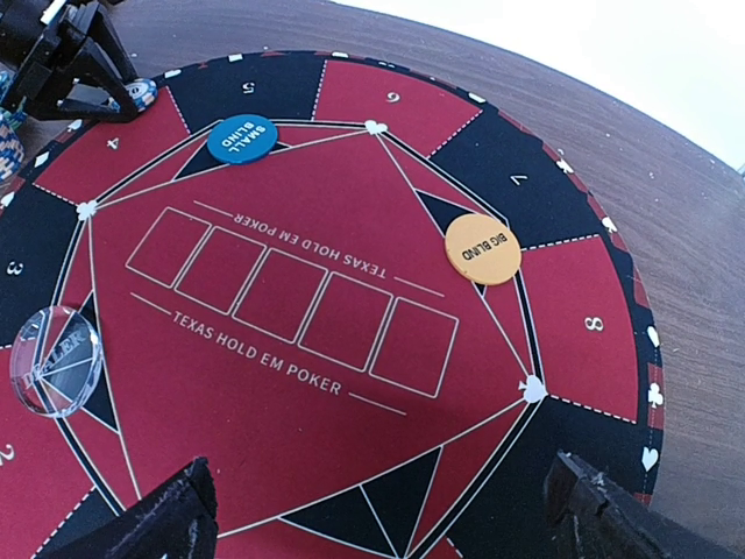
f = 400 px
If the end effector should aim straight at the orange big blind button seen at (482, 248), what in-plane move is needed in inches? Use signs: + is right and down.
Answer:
[+2.3, -0.4]
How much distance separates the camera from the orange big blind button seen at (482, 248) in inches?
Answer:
9.0
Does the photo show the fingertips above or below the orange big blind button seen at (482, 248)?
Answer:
below
